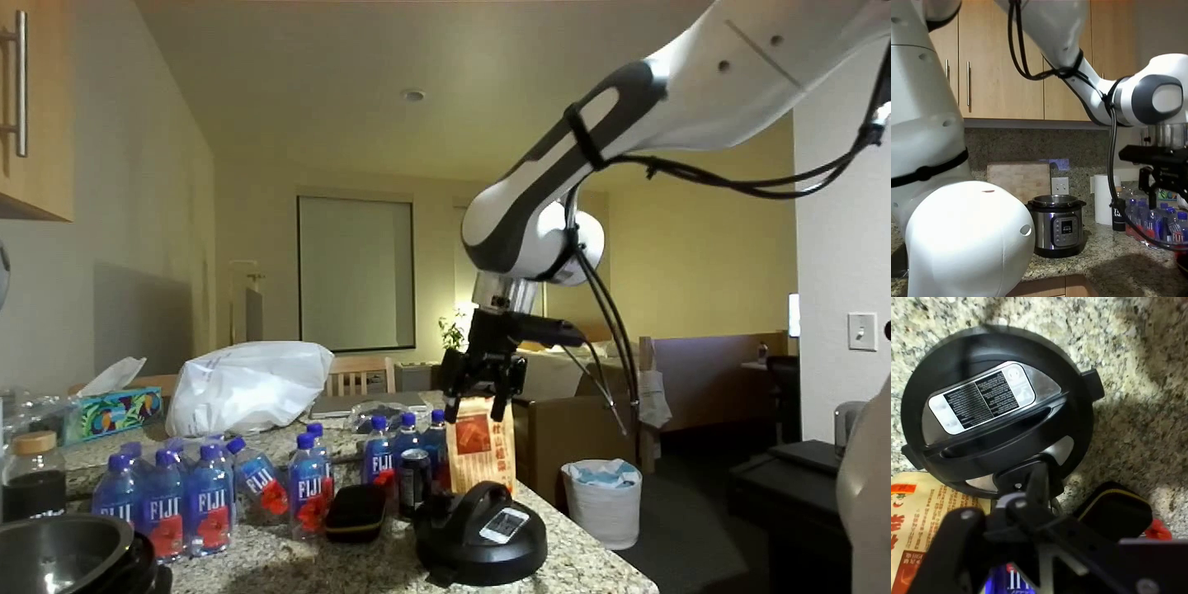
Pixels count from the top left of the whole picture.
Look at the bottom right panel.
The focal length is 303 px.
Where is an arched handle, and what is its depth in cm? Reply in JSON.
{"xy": [1006, 460], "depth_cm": 31.4}
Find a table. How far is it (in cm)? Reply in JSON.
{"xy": [1139, 350], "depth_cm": 36.5}
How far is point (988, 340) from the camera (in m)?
0.305
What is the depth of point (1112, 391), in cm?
38.7
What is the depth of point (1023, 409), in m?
0.324
